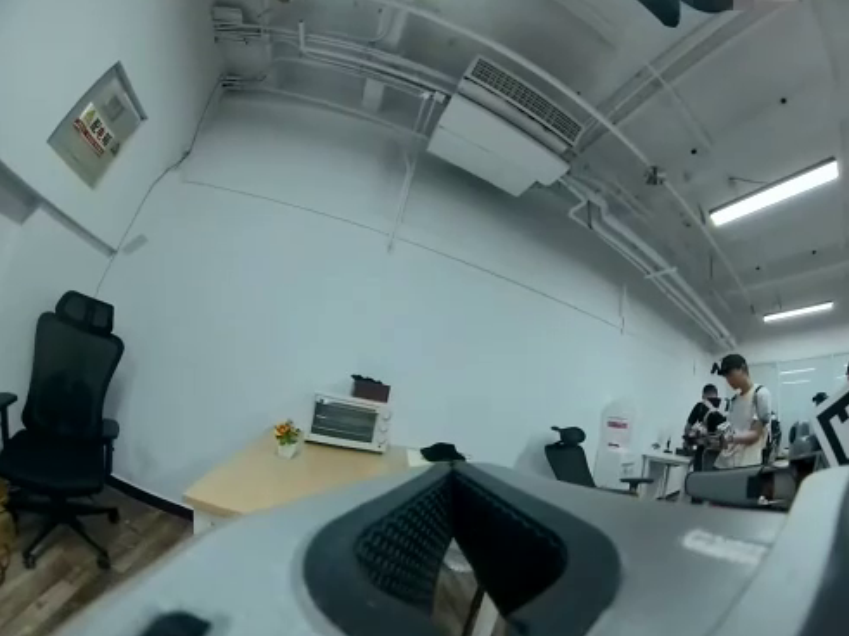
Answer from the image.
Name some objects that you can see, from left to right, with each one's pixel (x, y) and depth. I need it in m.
- potted orange flower: [287, 436], 0.889 m
- white toaster oven: [338, 420], 1.231 m
- dark brown box: [369, 389], 1.403 m
- white air conditioner: [497, 127], 1.431 m
- black office chair: [566, 457], 1.739 m

